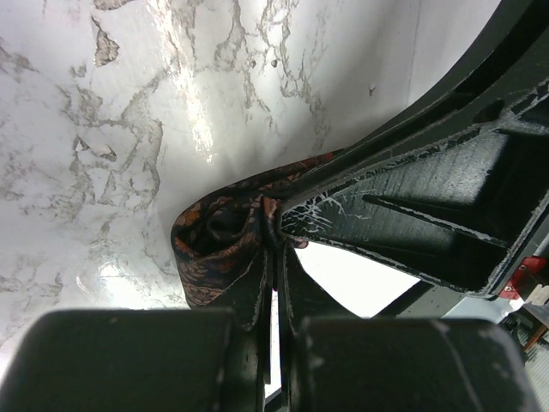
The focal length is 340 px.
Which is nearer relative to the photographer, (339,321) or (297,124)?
(339,321)

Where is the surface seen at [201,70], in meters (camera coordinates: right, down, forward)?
(-0.025, -0.044, 0.108)

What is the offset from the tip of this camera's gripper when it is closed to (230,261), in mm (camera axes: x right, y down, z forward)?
(-16, 1, -29)

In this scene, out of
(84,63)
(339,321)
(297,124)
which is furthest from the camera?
(297,124)

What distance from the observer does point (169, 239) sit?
5.38 inches

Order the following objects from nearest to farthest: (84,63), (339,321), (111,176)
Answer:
(339,321), (84,63), (111,176)

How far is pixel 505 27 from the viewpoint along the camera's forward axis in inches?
4.42

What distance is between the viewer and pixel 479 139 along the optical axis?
105mm

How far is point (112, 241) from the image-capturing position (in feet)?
0.403

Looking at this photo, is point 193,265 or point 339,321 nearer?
point 339,321

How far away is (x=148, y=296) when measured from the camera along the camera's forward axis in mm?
147

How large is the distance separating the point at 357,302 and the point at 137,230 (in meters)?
0.211

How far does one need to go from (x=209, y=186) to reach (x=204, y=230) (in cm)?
1.8

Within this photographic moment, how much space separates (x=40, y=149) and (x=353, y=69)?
11.9cm

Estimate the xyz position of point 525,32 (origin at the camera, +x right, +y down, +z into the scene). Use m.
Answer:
(0.080, -0.057, 0.108)

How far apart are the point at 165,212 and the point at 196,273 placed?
0.087 ft

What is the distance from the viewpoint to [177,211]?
0.433 feet

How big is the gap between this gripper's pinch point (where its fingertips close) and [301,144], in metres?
0.048

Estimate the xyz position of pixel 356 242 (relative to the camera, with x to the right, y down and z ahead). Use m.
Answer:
(0.030, 0.014, 0.131)

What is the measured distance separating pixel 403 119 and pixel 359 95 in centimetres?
3.3

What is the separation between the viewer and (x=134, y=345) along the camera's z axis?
0.032 meters

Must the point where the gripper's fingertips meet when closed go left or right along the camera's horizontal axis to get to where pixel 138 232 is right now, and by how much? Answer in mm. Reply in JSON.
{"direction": "left", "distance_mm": 52}

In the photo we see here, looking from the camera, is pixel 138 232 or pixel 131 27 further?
pixel 138 232

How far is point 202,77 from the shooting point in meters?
0.109

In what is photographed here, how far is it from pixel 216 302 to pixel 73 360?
53 millimetres

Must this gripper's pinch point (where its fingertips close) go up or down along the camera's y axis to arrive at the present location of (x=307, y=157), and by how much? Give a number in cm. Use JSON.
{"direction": "up", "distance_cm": 4.2}

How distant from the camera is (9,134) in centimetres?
8.8
